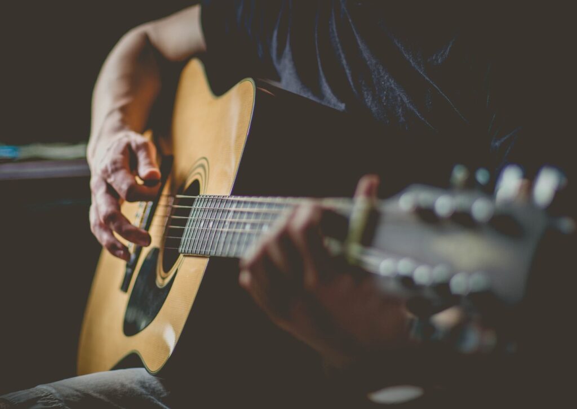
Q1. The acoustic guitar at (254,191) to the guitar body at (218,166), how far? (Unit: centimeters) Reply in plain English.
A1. ~5.5 cm

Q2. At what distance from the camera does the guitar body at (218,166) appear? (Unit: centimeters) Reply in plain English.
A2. Around 50.6 cm.

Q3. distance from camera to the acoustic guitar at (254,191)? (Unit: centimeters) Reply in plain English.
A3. Looks like 47.1 cm.

